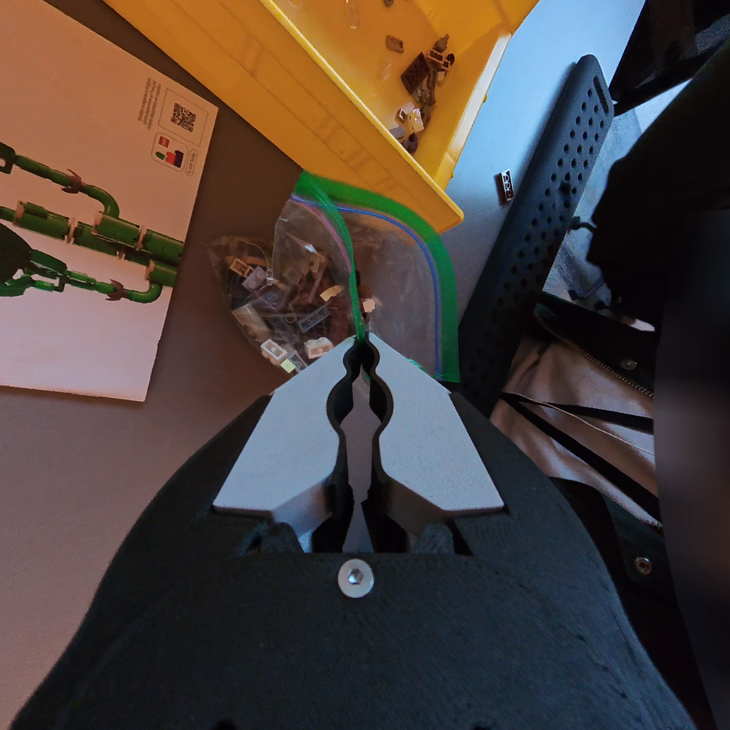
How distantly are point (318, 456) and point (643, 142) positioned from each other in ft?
1.326

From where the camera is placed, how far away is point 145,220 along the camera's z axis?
18.8 cm

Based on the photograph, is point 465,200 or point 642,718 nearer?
point 642,718

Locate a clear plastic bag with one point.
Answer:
(379, 261)

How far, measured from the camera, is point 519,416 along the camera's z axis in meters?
0.373

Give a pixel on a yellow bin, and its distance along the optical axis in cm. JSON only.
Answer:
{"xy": [316, 99], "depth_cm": 15.6}

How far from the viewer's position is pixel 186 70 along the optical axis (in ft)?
0.614

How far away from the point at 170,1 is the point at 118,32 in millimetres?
54

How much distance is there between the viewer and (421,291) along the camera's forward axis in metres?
0.156

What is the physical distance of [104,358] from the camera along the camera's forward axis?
188 millimetres

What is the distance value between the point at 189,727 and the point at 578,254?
55.4 cm

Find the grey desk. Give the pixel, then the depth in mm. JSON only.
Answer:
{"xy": [71, 474], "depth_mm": 189}

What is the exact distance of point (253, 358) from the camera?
0.236 metres

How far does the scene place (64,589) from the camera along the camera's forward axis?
195 millimetres

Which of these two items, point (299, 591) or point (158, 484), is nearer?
point (299, 591)

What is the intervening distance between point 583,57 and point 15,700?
79.1cm

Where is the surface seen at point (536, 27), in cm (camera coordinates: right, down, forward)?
(19.2, -37.9, 34.4)

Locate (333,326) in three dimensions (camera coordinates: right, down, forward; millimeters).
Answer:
(-18, -22, 178)

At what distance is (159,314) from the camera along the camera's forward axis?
0.653 feet

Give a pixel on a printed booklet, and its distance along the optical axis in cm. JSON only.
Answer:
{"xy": [79, 245], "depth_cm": 17.4}
